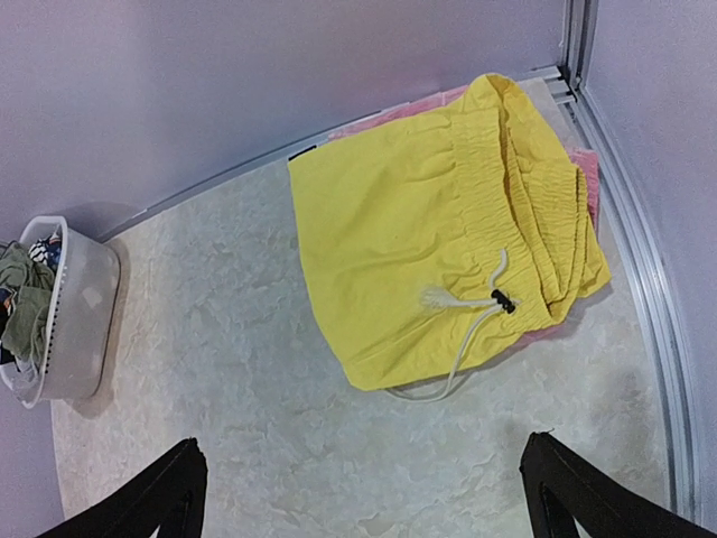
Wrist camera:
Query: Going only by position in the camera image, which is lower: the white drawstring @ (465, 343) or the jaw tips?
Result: the jaw tips
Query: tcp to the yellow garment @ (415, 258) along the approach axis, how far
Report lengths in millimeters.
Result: 258 millimeters
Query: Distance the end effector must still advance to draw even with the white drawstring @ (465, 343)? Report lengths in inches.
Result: 7.9 inches
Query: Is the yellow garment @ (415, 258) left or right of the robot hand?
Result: right
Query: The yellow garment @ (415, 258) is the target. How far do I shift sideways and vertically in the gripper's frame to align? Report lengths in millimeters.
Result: right: 50 millimeters and down: 51 millimeters
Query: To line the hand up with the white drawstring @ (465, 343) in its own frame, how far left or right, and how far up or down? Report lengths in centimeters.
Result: right: 9.1 centimeters and down: 10.7 centimeters
